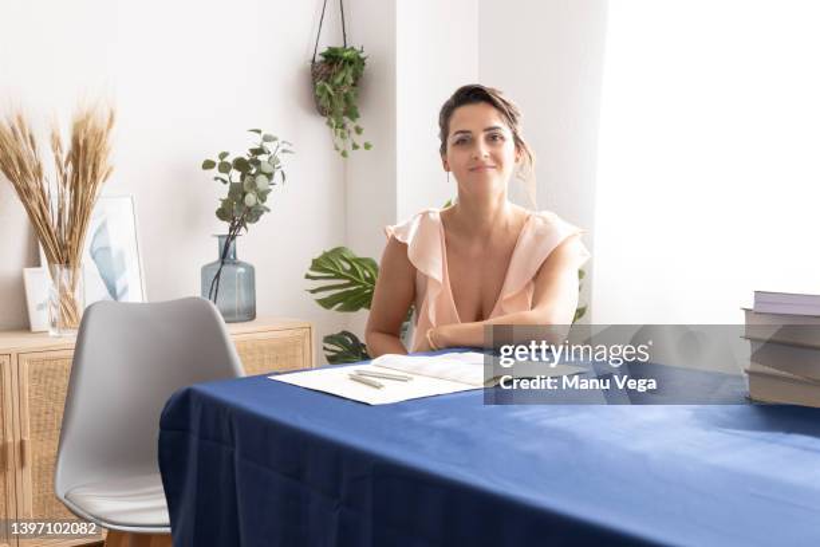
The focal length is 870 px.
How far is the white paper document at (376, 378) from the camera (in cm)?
136.8
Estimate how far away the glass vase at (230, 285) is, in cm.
322.7
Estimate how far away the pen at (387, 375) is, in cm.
137.3
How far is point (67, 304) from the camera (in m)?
2.766
